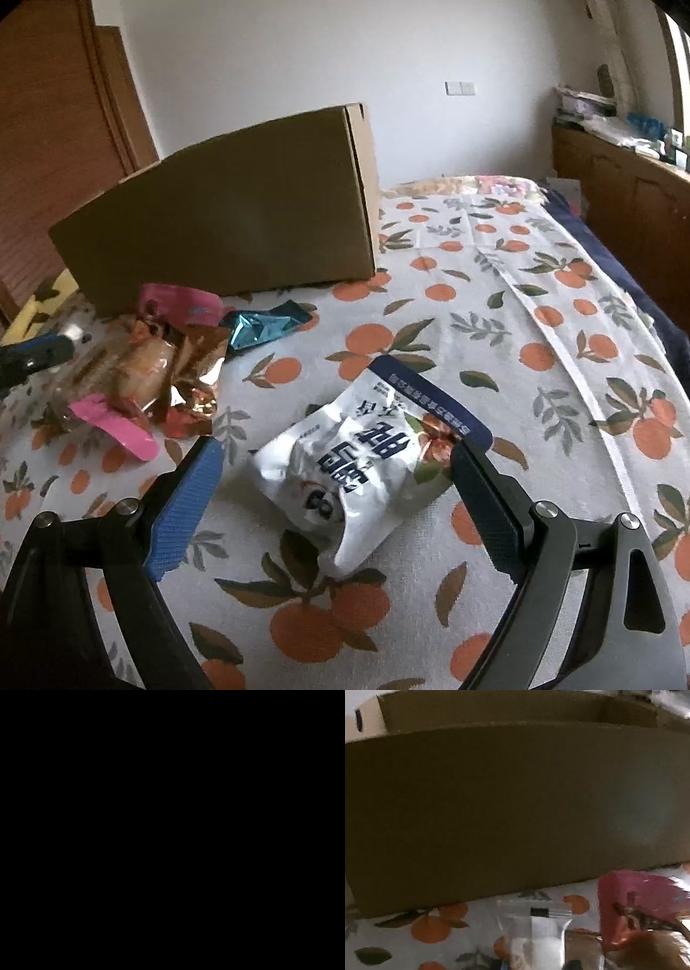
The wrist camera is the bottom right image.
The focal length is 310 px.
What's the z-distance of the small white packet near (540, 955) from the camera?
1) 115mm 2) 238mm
1
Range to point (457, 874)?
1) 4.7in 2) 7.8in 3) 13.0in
2
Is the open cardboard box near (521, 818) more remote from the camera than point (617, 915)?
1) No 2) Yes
2
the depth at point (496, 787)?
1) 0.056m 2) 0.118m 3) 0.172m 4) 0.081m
3
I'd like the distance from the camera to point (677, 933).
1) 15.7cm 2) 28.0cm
1
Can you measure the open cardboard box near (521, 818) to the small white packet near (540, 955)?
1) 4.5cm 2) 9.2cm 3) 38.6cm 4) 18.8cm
2
